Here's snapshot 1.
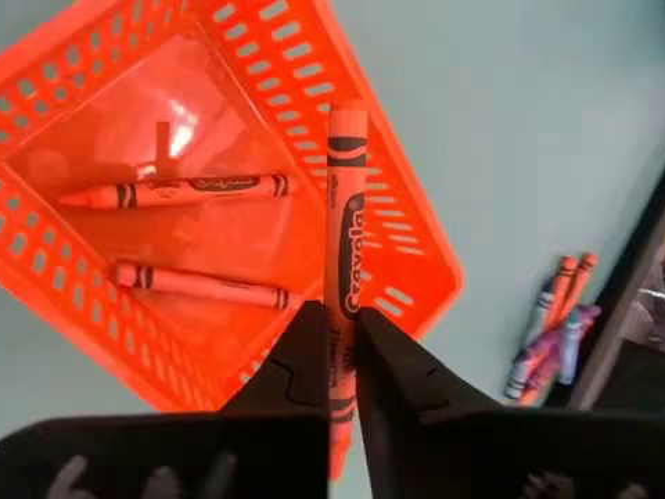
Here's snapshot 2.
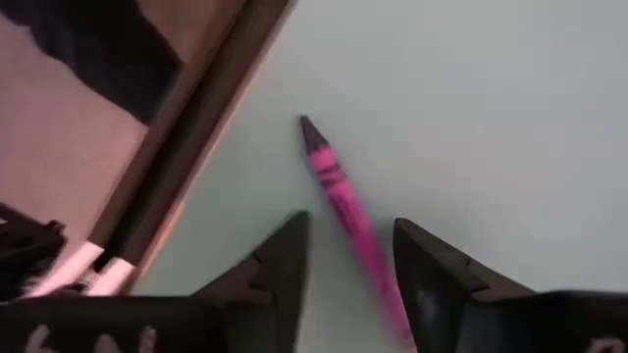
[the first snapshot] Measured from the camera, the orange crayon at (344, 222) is 0.099 m away.
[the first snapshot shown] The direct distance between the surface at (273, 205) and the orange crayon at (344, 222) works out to 0.099 m.
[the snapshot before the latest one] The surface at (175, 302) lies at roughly 0.177 m from the camera.
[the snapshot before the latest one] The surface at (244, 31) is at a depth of 0.153 m.
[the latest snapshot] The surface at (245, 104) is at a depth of 0.107 m.
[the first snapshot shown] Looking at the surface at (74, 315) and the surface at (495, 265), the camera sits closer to the surface at (74, 315).
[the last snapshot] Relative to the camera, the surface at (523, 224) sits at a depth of 0.114 m.
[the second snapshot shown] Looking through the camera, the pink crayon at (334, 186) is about 0.107 m away.
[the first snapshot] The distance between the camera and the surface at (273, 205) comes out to 0.194 m.
